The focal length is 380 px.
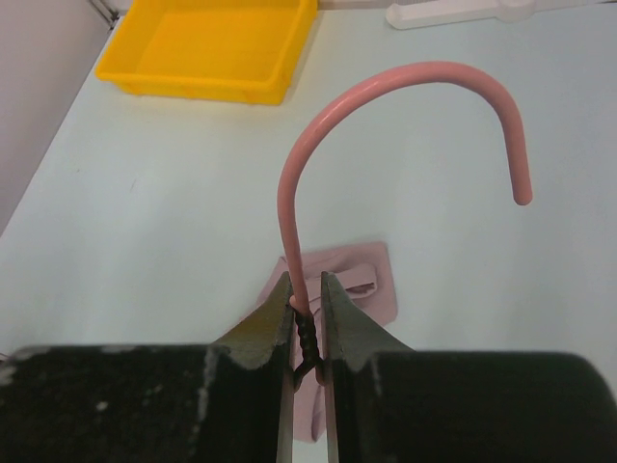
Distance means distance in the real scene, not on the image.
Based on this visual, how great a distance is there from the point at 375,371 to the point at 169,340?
53.7 cm

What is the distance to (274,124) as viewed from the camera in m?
0.601

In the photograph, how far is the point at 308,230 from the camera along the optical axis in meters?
0.521

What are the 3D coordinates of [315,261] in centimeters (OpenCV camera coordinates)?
(0.4, 3.6, 49.6)

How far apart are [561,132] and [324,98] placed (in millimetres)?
332

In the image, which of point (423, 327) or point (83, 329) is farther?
point (83, 329)

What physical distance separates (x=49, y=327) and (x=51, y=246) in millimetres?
142

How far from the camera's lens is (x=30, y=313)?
1.972 ft

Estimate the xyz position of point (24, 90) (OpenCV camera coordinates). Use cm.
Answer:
(-57.3, -28.6, 74.1)

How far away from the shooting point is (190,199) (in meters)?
0.595

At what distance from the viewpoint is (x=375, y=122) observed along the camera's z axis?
55.3cm

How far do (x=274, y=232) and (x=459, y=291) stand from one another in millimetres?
254

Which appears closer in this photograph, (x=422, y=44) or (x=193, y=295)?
(x=193, y=295)

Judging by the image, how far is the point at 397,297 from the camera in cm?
45.9

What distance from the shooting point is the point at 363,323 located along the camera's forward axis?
0.092 m

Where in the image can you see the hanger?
(290, 203)

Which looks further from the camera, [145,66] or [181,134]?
[145,66]

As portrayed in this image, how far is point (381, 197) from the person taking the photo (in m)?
0.510
